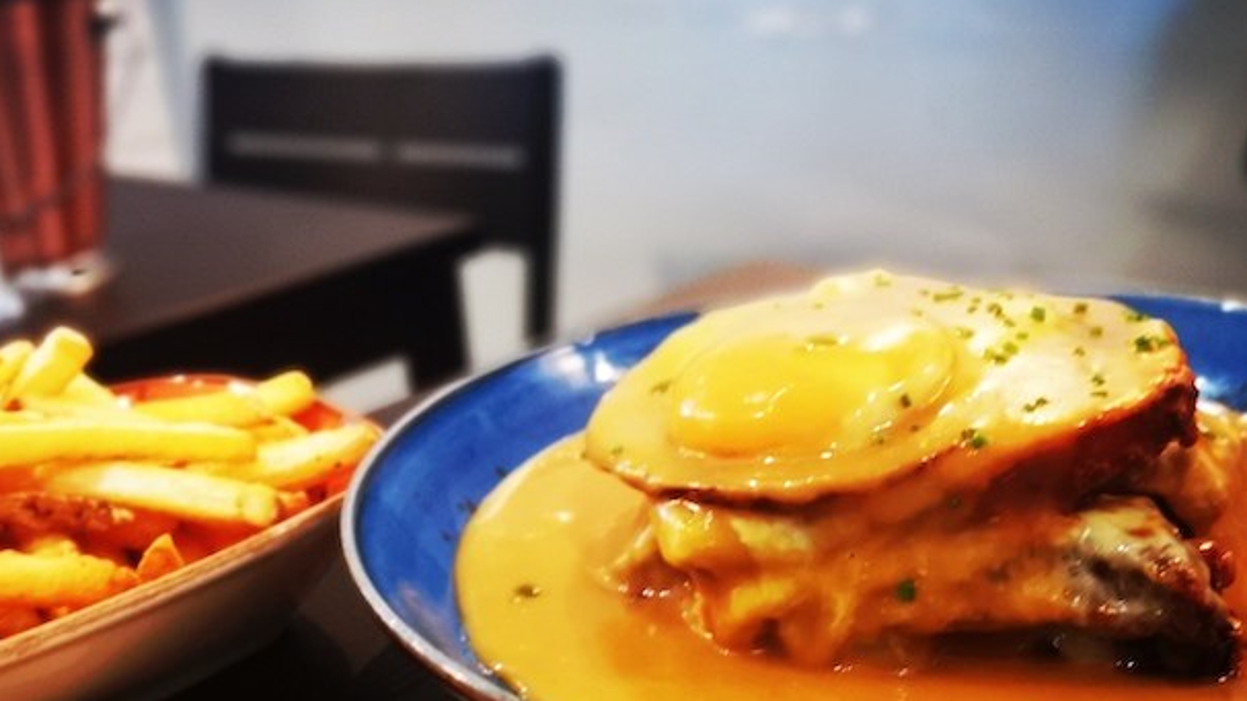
**Which is the longer object end to end, the francesinha sandwich or the egg yolk? Format: JSON**
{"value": "francesinha sandwich"}

**How much is the distance from the francesinha sandwich at [927, 475] to the french fry at [89, 445]? In cm, please. Format: JSON**
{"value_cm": 17.4}

